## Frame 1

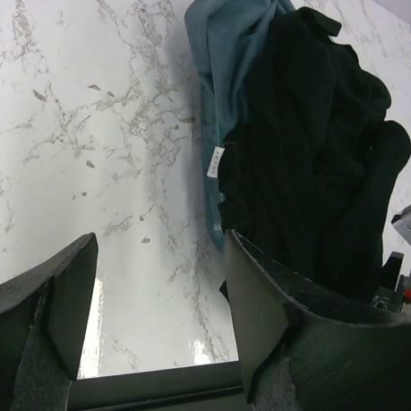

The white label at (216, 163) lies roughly 208 millimeters from the fingertips.
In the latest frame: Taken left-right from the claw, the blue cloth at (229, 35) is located 71 millimeters to the right.
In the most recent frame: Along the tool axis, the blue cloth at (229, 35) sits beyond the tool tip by 277 millimeters.
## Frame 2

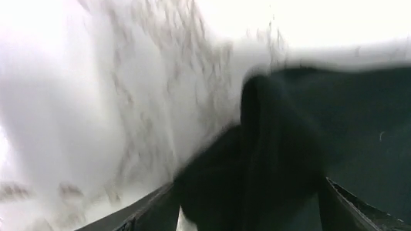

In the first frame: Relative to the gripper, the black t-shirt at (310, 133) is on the right.
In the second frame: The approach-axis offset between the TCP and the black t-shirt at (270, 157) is 17 millimeters.
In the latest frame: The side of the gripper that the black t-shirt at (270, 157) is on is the right.
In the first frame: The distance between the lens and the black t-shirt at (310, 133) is 324 millimeters.
